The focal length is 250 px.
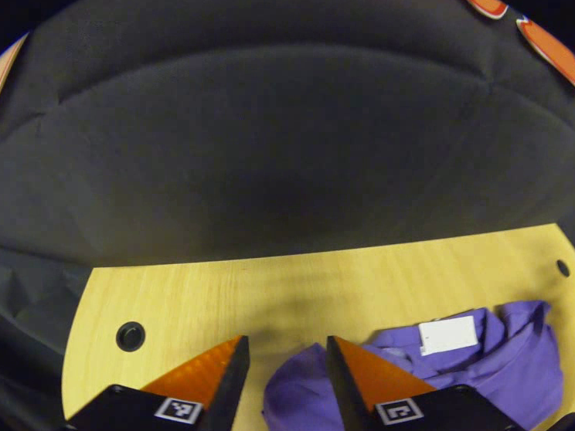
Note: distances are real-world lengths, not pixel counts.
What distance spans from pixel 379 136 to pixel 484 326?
0.324m

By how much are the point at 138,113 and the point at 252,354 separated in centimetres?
32.2

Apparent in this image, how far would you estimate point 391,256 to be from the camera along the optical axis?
375mm

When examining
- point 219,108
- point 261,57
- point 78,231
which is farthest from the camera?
point 78,231

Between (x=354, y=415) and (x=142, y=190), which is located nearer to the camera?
(x=354, y=415)

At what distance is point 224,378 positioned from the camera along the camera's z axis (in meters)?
0.087

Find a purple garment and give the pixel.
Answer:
(493,371)

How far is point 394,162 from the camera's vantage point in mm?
224

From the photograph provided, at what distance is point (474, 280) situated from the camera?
12.33 inches

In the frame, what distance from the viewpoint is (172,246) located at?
337 mm

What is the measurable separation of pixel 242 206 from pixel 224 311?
0.581ft

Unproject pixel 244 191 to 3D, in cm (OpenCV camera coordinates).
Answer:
(-4.4, -2.8, 25.1)

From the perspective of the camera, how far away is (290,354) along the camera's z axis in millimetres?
262

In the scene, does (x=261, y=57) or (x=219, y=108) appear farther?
(x=219, y=108)

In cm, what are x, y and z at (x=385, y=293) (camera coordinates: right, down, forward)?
(14.2, 12.6, 32.1)

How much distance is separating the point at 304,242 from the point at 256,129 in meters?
0.206

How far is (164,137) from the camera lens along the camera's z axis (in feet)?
0.602

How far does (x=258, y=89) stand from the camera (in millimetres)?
158

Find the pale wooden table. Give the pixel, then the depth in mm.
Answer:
[195, 307], 326 mm
